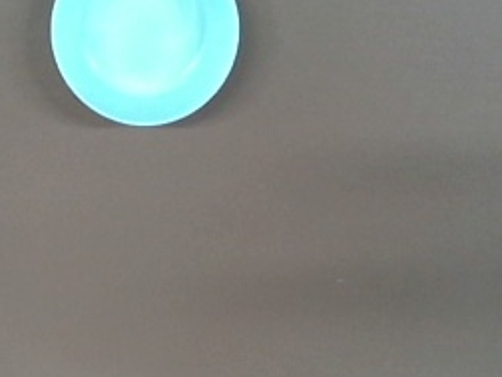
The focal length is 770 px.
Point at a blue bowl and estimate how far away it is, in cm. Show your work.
Position in the image: (144, 26)
Endpoints: (50, 29), (238, 29)
Size in the image = 238 − 50 = 188 px
Real size ≈ 12.2 cm
Distance = focal length × real size ÷ size in the image = 770 × 12.2 ÷ 188 = 50.0 cm
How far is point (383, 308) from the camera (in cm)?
60.5
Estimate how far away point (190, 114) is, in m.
0.55
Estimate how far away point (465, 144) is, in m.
0.56
